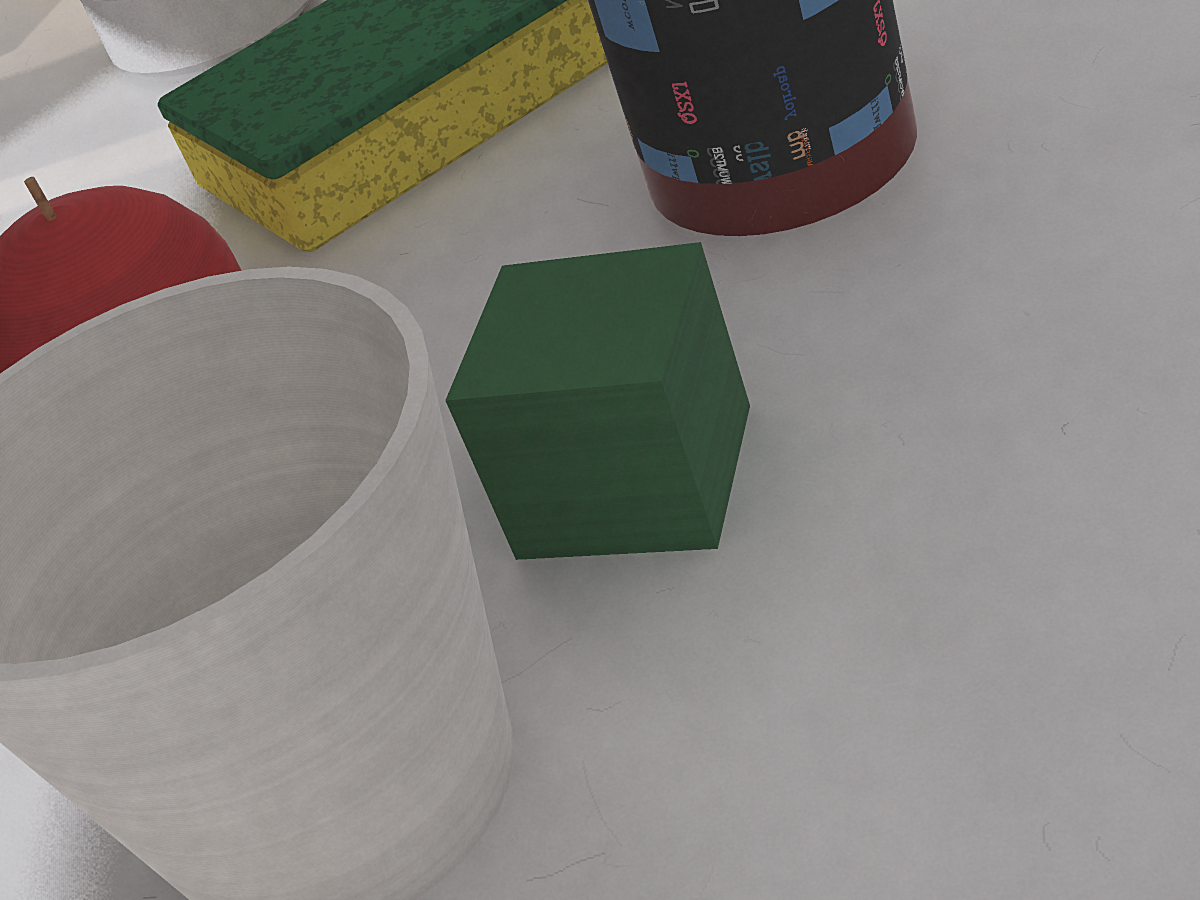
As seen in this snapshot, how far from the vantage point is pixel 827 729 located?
0.290 metres

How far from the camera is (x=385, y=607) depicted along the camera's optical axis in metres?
0.247

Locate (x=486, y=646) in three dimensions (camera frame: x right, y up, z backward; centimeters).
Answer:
(-1.9, -3.2, -28.5)

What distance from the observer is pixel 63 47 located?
2.073 ft

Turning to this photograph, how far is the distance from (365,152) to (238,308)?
6.84 inches

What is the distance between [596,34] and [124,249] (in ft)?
0.556

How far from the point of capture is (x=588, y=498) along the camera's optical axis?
1.079 feet

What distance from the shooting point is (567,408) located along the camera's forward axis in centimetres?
31.4

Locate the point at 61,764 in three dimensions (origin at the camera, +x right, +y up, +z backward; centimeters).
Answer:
(-7.7, -4.5, -24.8)

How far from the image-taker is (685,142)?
15.66 inches

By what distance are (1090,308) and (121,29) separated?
356mm

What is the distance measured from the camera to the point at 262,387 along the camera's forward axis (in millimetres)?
302

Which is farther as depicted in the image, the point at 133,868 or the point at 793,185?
the point at 793,185

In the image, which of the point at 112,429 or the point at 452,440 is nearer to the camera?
the point at 112,429

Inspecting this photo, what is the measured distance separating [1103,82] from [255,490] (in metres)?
0.231

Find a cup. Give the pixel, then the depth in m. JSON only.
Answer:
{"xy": [302, 668], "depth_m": 0.240}

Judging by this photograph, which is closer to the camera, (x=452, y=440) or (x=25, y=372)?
(x=25, y=372)

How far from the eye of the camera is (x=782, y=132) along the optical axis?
390 mm
